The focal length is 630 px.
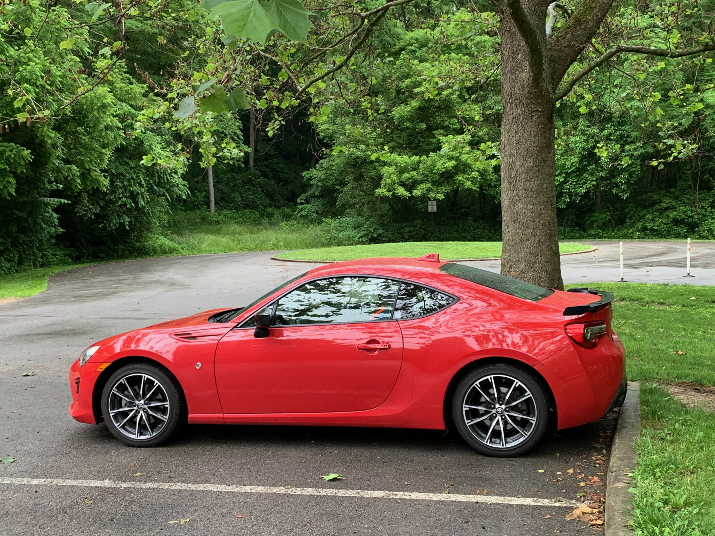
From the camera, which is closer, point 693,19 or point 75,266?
point 693,19

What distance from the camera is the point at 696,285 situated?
48.1ft

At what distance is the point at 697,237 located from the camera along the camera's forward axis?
37.5 meters

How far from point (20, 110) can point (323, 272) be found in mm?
16308

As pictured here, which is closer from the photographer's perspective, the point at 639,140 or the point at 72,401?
the point at 72,401

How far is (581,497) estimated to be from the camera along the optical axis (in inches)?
150

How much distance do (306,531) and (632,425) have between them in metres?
2.68

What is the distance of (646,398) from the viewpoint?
5.41 m

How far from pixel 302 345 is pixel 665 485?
2.55 meters

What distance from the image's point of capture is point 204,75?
5371 mm

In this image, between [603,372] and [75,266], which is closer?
[603,372]

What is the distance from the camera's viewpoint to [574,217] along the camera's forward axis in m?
43.3

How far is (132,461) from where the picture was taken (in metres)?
4.69

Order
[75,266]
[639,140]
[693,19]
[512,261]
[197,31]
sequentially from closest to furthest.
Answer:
[512,261]
[197,31]
[693,19]
[75,266]
[639,140]

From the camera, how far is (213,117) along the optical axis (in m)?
6.73

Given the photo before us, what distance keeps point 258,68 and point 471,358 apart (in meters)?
5.41

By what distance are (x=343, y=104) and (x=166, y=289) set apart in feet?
23.4

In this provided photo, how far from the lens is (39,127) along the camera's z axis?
1988 cm

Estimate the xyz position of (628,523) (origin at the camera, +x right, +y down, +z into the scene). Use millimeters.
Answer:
(1383, 1304, 3201)

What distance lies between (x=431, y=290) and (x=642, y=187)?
41515mm

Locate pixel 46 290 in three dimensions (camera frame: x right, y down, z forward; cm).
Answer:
(-893, 64, 1800)

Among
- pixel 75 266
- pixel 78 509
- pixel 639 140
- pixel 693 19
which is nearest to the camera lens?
pixel 78 509

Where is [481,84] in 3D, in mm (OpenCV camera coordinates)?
(2525, -3723, 12742)
